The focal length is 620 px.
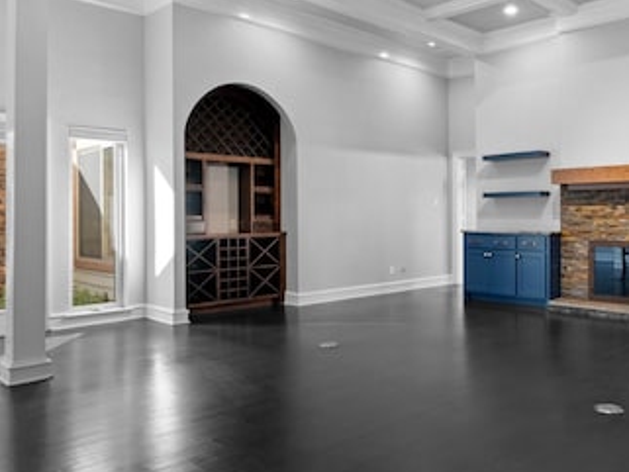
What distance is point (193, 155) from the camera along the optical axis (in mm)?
7378

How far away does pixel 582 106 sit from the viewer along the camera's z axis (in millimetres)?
6898

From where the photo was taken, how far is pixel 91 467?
2.98 m

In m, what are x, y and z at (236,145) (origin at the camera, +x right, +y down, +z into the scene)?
(-0.92, -1.11, 7.87)

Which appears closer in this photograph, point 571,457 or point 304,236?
point 571,457

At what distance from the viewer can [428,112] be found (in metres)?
9.35

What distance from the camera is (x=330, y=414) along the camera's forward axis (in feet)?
11.6

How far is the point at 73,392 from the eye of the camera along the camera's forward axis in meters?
4.25

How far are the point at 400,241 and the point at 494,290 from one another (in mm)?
1777

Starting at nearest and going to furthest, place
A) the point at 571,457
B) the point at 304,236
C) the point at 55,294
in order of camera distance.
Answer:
the point at 571,457 < the point at 55,294 < the point at 304,236

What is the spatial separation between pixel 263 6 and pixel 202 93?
1.27m

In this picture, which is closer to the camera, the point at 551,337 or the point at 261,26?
the point at 551,337

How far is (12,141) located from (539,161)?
18.8 ft

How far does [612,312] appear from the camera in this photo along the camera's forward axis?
6275mm

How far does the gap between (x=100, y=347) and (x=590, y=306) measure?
4930 mm

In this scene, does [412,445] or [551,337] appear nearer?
[412,445]

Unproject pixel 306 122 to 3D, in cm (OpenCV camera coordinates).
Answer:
(-6, -143, 785)

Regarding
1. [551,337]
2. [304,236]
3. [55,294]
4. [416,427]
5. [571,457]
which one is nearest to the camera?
[571,457]

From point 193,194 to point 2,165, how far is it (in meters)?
1.94

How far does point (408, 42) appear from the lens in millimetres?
8488

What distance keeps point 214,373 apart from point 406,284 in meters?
4.85

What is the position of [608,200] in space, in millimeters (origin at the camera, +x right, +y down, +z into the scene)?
(3387, -407, 6720)

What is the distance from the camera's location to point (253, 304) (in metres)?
7.89
